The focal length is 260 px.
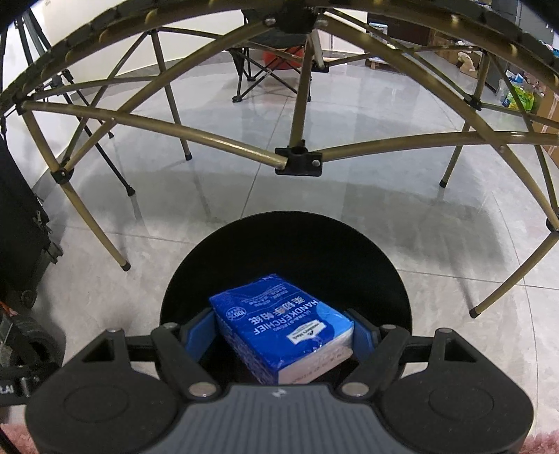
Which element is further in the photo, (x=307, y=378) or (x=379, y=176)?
(x=379, y=176)

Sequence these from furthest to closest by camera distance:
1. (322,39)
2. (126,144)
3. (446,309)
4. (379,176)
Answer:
(322,39)
(126,144)
(379,176)
(446,309)

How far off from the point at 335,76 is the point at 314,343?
1.579 m

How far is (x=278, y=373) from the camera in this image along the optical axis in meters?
0.095

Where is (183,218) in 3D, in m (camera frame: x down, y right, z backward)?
(-0.090, -0.255, -0.645)

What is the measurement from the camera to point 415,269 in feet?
1.759

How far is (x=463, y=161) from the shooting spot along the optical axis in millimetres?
775

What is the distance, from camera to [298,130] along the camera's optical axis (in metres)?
0.273

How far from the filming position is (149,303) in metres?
0.513

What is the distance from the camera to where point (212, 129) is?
2.957ft

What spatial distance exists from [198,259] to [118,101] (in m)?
1.881

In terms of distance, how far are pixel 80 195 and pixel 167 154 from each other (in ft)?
1.260

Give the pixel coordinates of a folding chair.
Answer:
[269,66]

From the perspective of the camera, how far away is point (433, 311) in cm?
47.8

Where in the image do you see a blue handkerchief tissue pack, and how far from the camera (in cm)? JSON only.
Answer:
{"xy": [280, 328], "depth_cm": 11.5}

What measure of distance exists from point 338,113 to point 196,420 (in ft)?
3.649

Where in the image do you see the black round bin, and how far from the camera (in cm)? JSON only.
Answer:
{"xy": [367, 251], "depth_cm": 24.9}

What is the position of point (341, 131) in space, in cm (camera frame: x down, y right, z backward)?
(-44.3, 22.1, -85.8)

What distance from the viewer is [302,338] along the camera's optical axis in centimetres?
10.9

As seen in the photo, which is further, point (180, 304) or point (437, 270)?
point (437, 270)
